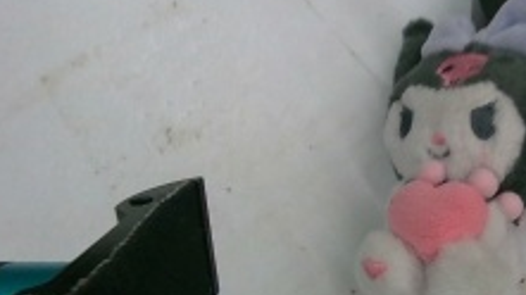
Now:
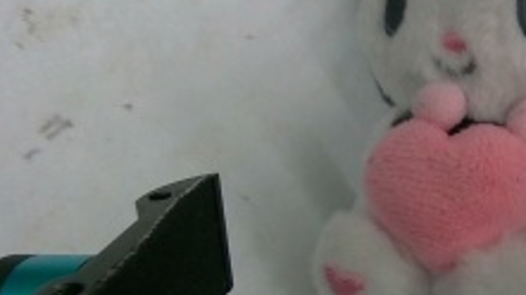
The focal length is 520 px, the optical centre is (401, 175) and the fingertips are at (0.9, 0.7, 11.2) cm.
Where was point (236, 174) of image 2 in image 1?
[298, 233]
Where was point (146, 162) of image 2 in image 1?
[237, 225]
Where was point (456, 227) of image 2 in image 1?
[438, 230]
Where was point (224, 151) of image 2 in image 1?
[291, 217]
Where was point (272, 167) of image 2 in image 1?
[322, 228]
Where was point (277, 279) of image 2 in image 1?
out of view
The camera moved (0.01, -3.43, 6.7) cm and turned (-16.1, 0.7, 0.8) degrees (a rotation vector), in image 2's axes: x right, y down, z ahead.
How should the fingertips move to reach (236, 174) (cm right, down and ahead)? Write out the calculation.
In image 1: (298, 233)
Lens distortion: small
With the camera's turn undone = (298, 233) rotated by (16.1, -0.7, -0.8) degrees = (290, 87)
Shift in y = 87 - 174 = -87 px
Pixels from centre = 87 - 175 = -88 px
Depth = (focal length * move down - pixels from centre * move ahead) / shift = (520 * (-3.43) - (-88) * 6.7) / (-87) = (-1783.6 - (-589.6)) / (-87) = -1194 / (-87) = 13.7 cm
Right of the camera = (x - centre x) * depth / focal length = (236 - 401) * 13.7 / 520 = -4.3 cm
Down from the camera = (y - centre y) * depth / focal length = (174 - 175) * 13.7 / 520 = 0.0 cm
From the fingertips = (right, down, depth) - fingertips = (-4.3, 0.0, 13.7) - (0.9, 0.7, 11.2) = (-5.2, -0.7, 2.5) cm
Between the fingers? no
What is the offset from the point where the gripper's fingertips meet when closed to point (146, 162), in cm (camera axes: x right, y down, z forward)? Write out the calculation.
In image 1: (237, 225)
Lens distortion: small
With the camera's turn undone = (237, 225) rotated by (16.1, -0.7, -0.8) degrees = (228, 80)
Shift in x = 228 - 146 = 82 px
Pixels from centre = 228 - 401 = -173 px
Depth = (focal length * move right - pixels from centre * move ahead) / shift = (520 * 0.01 - (-173) * 6.7) / 82 = (5.2 - (-1159.1)) / 82 = 1164.3 / 82 = 14.2 cm
Right of the camera = (x - centre x) * depth / focal length = (146 - 401) * 14.2 / 520 = -7.0 cm
Down from the camera = (y - centre y) * depth / focal length = (162 - 175) * 14.2 / 520 = -0.4 cm
From the fingertips = (right, down, depth) - fingertips = (-7.0, -0.4, 14.2) - (0.9, 0.7, 11.2) = (-7.9, -1.1, 3.0) cm
Between the fingers? no
